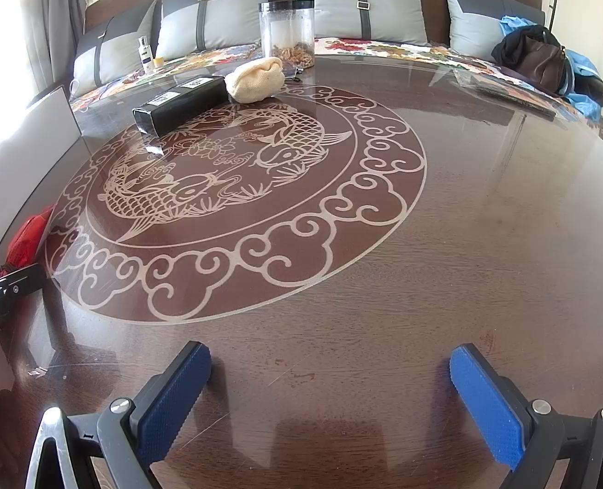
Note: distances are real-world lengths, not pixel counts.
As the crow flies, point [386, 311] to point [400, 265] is 2.8cm.
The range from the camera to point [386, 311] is 12.4cm.
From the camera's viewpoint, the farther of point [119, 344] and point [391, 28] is point [391, 28].
